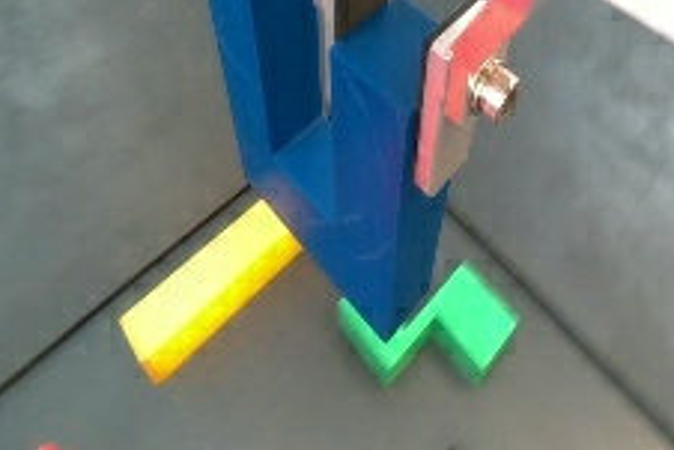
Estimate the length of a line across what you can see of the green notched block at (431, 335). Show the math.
True size ~ 12.6 cm
Edge pixels: (363, 357), (511, 310)
Size in pixels = sqrt((511 - 363)**2 + (357 - 310)**2) = 155 px
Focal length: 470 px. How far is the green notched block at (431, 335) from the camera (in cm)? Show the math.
Depth = focal length * true size / size in pixels = 470 * 12.6 / 155 = 38.2 cm
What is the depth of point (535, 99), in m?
0.44
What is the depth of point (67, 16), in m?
0.38
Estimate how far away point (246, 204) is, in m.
0.47
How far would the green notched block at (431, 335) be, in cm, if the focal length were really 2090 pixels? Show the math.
Depth = focal length * true size / size in pixels = 2090 * 12.6 / 155 = 169.9 cm
